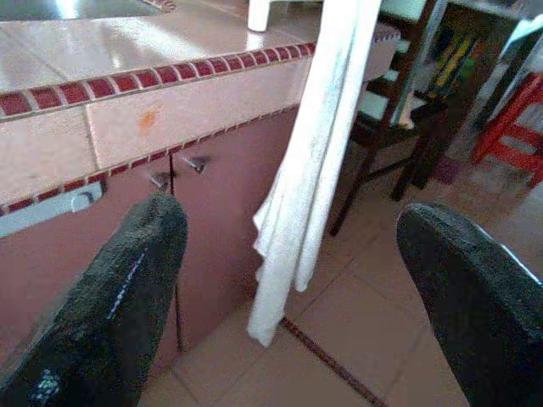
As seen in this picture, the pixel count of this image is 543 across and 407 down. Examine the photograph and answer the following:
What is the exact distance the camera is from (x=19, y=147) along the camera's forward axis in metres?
0.236

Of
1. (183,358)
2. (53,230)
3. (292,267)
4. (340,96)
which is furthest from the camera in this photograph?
(183,358)

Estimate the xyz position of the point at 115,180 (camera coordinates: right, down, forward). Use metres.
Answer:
(-0.170, -0.024, 0.370)

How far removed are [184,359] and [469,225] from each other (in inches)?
34.14

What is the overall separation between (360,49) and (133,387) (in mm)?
448

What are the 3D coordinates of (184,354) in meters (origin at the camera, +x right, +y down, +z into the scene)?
(-0.216, 0.365, 0.830)

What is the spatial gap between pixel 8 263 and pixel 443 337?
380 millimetres

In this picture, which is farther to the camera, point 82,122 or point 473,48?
point 473,48

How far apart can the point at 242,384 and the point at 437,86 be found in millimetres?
1192

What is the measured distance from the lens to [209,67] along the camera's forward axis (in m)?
0.340

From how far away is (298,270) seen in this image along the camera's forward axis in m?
0.689

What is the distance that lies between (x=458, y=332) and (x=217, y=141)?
0.420 m

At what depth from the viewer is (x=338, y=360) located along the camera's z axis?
33.96 inches

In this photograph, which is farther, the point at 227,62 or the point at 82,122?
the point at 227,62

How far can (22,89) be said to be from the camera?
240mm

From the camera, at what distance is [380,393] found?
822 mm

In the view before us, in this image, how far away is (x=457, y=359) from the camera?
76mm

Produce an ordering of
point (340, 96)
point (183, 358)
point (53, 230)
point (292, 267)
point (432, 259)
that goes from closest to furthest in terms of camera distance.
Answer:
1. point (432, 259)
2. point (53, 230)
3. point (340, 96)
4. point (292, 267)
5. point (183, 358)

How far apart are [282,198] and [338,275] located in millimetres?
567

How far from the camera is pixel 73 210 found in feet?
1.052

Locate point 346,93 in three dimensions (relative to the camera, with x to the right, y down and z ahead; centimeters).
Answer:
(9.7, -14.6, 46.2)

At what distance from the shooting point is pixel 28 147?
0.240 meters

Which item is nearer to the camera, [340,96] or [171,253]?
[171,253]
